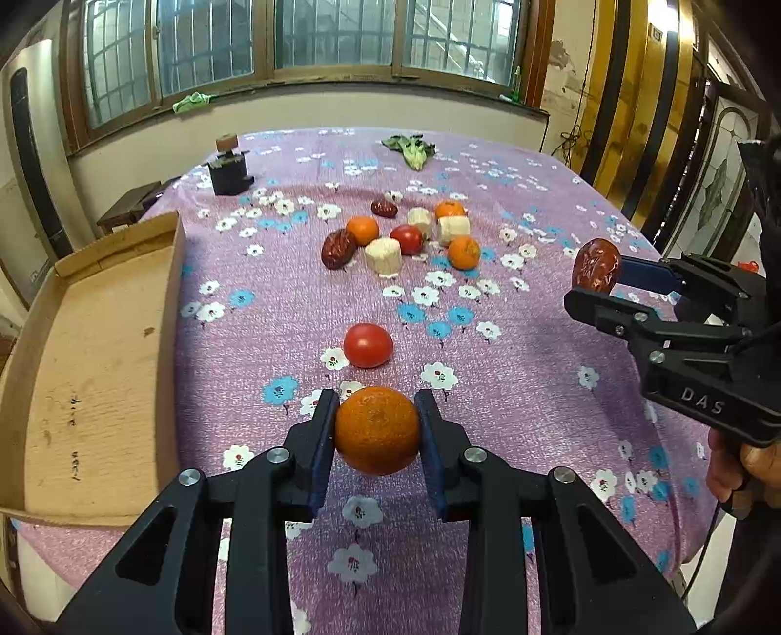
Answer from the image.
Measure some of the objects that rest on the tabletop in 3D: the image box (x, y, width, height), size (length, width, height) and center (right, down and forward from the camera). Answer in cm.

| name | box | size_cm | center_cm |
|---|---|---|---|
| red tomato | [343, 323, 50, 45] | [3.1, 2.2, 2.4] | [-1.4, 2.2, 19.7] |

